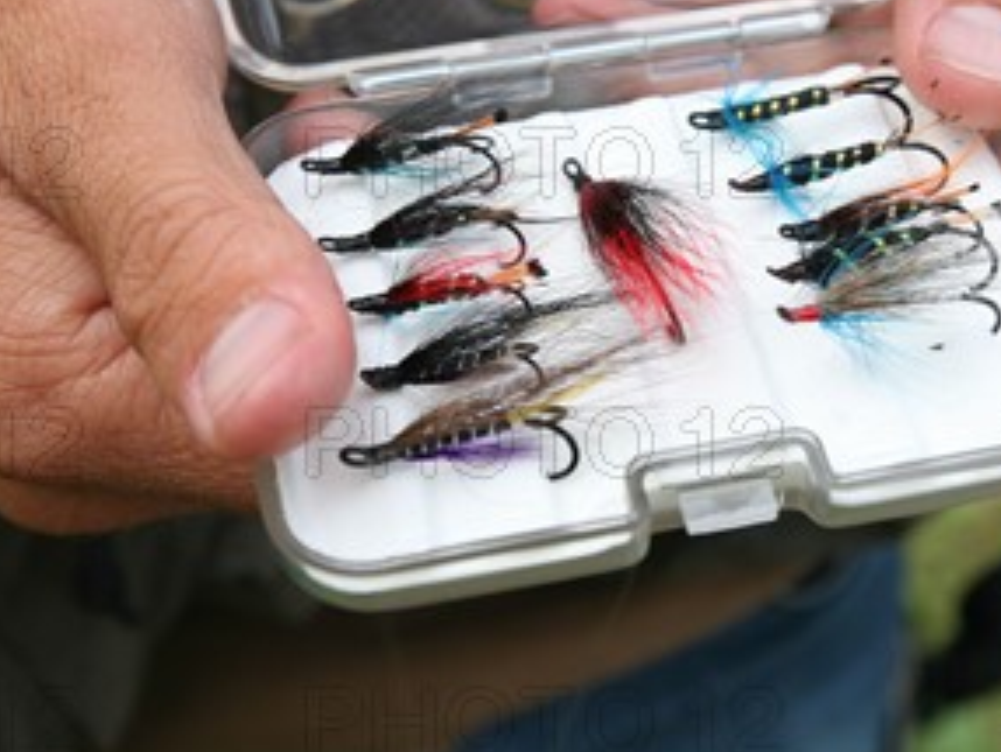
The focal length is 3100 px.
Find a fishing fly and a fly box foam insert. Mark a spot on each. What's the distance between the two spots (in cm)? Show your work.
Fishing fly: pixel (484, 424), depth ≈ 37.6 cm
Fly box foam insert: pixel (726, 365), depth ≈ 38.9 cm
Gap in the image plane ≈ 3.0 cm
Depth gap = 38.9 - 37.6 = 1.3 cm
Total distance = sqrt(gap in the image plane^2 + depth gap^2) = sqrt(3.0^2 + 1.3^2) = 3.3 cm
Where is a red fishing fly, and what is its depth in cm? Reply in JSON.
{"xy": [645, 246], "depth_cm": 40.1}
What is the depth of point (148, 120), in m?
0.365
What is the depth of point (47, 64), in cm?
37.2
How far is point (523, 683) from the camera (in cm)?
49.1
